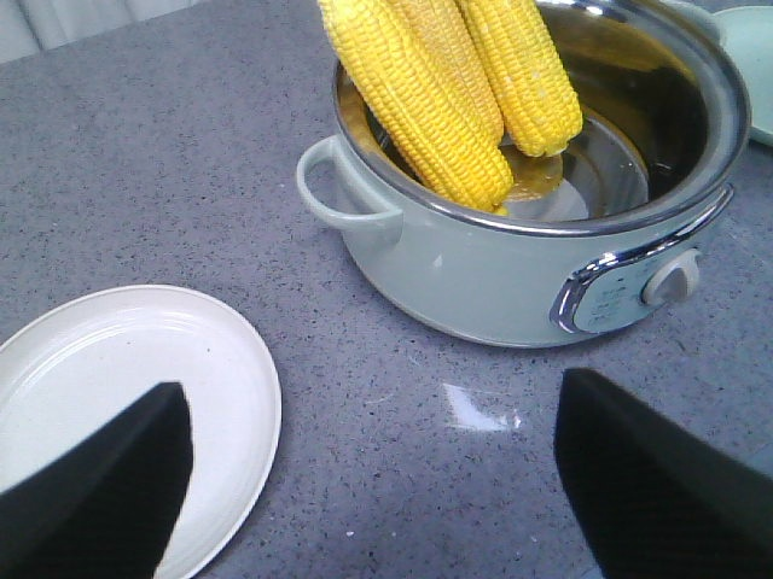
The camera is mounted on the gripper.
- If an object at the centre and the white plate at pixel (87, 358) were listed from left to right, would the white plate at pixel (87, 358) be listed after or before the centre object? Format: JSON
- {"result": "before"}
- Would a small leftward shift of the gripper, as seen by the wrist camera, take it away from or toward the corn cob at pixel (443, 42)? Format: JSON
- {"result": "away from"}
